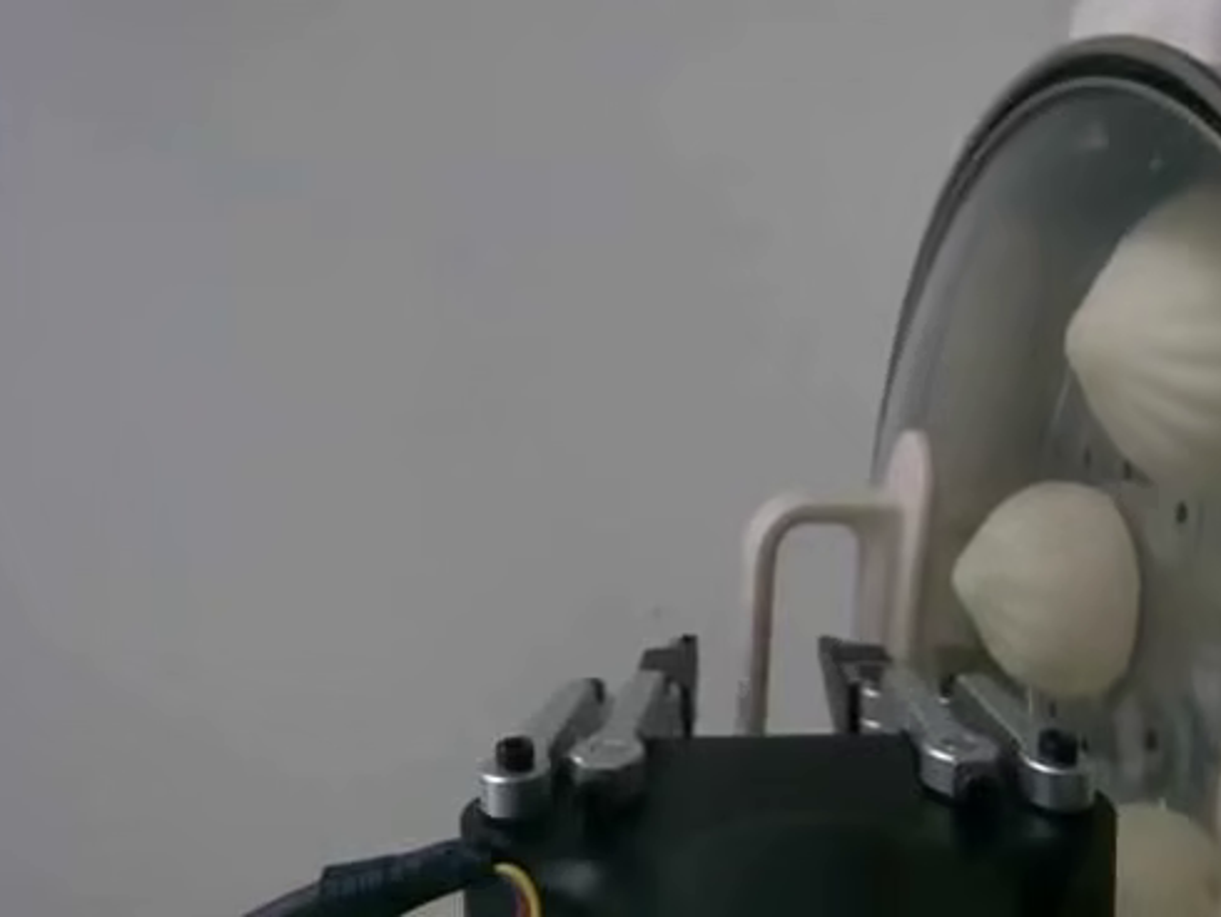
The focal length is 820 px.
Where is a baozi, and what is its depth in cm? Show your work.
Pixel: (1045, 569)
Edges: (1007, 498), (1110, 683)
Apparent size = sqrt((1110 - 1007)**2 + (683 - 498)**2) = 212 px
Real size ~ 7.1 cm
Depth = focal length * real size / apparent size = 820 * 7.1 / 212 = 27.5 cm
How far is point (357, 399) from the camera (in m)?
0.518
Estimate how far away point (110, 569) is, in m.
0.531
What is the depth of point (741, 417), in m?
0.520
